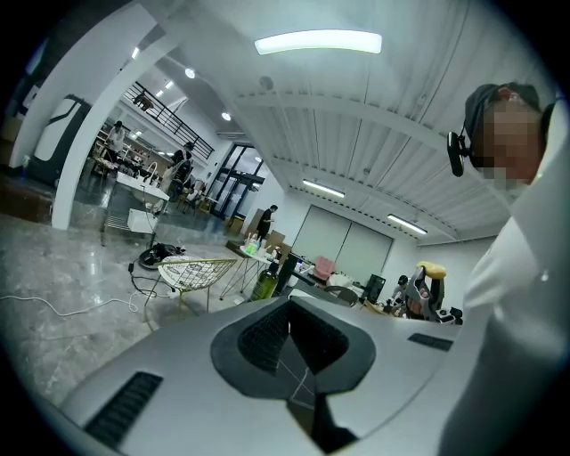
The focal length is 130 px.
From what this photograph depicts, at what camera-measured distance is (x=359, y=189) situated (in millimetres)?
2933

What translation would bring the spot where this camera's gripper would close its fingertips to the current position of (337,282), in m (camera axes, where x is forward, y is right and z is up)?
(3.951, 1.602, -1.684)

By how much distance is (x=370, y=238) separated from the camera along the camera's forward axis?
4.414 metres

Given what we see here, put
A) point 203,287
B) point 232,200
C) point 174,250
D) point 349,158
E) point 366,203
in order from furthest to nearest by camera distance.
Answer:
point 232,200 → point 366,203 → point 349,158 → point 174,250 → point 203,287

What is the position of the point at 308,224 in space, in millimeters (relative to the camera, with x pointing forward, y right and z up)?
(4920, 780, 167)

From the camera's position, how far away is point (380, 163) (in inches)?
77.62

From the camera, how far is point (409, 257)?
12.371 ft

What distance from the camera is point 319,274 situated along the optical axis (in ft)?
13.720

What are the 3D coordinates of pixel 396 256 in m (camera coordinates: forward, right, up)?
(3.964, 3.874, -0.948)

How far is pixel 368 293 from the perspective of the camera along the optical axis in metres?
3.885

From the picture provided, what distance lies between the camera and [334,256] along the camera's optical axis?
463.7 cm

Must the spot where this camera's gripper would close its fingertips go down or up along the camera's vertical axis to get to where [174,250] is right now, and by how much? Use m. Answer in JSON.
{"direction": "down", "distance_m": 0.243}

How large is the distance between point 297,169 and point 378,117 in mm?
2514

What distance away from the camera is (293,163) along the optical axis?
11.146ft

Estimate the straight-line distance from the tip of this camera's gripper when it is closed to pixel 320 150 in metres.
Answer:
3.009

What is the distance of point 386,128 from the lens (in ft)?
4.355

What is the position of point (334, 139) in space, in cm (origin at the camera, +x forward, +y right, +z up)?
(205.5, 83.1, 159.9)

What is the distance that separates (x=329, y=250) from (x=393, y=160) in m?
3.530

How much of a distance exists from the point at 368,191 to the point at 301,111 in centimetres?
223.7

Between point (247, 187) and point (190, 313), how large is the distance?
4721 millimetres

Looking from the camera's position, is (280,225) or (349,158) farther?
(280,225)

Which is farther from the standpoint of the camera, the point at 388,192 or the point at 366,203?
the point at 366,203

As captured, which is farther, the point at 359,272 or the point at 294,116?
the point at 359,272

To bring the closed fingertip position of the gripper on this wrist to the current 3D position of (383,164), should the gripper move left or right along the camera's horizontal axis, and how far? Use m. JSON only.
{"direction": "right", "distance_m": 1.691}

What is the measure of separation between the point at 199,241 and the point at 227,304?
69.70 inches

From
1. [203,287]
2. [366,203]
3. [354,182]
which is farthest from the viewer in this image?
[366,203]

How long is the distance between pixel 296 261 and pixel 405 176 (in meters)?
2.707
